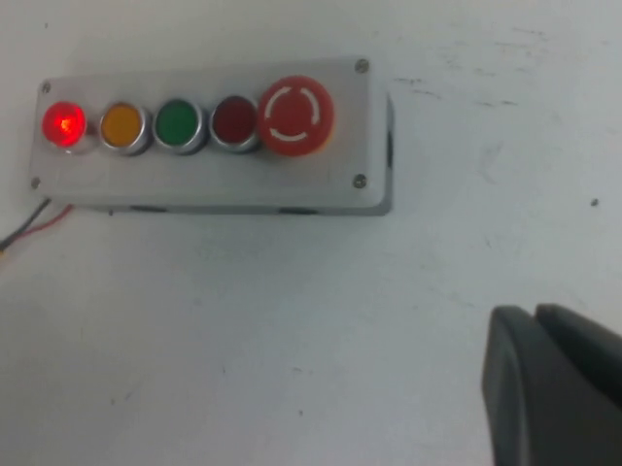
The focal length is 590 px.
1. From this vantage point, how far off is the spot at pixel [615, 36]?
About 12.6 in from the camera.
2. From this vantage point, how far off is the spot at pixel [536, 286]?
About 12.5 in from the camera.
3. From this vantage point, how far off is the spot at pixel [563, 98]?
About 12.8 in from the camera.
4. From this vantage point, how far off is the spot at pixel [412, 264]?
About 13.3 in from the camera.
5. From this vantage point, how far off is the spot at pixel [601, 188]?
About 12.3 in from the camera.
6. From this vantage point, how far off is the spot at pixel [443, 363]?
About 12.8 in from the camera.
